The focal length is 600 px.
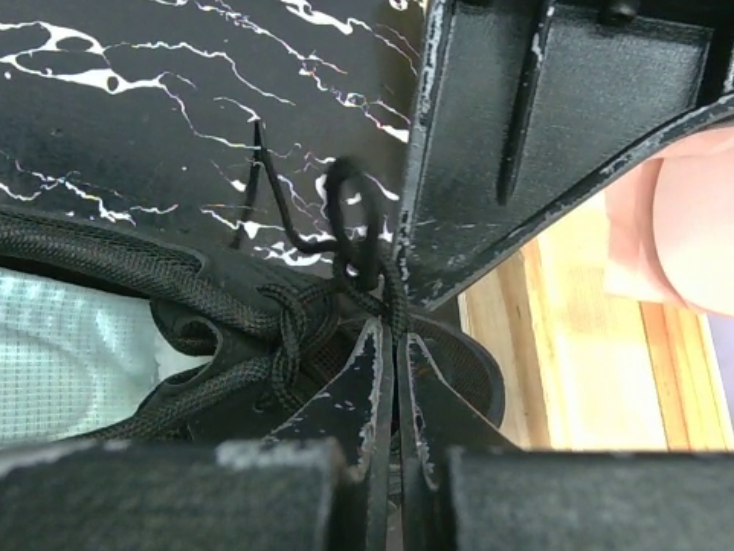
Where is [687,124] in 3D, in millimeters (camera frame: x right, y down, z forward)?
(67, -32, 120)

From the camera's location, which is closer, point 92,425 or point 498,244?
point 498,244

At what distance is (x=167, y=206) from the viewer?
0.831 ft

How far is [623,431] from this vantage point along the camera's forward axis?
1.372 ft

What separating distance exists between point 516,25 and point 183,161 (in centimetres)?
17.5

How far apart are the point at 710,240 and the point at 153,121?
0.813 feet

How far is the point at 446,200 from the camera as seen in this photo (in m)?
0.142

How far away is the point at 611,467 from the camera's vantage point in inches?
1.29

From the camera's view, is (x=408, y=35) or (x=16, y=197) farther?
(x=408, y=35)

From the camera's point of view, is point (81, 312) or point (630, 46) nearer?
point (630, 46)

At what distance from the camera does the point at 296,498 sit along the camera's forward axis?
3.5cm

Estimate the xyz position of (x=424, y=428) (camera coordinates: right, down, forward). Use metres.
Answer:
(0.008, 0.022, 0.085)

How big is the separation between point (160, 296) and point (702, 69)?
0.430 feet

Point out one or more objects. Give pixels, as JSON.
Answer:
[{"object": "thin black lace", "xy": [353, 226]}]

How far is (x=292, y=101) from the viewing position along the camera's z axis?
311mm

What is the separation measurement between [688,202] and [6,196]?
0.880 feet

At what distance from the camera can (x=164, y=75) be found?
268 mm

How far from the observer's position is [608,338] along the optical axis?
1.439 feet
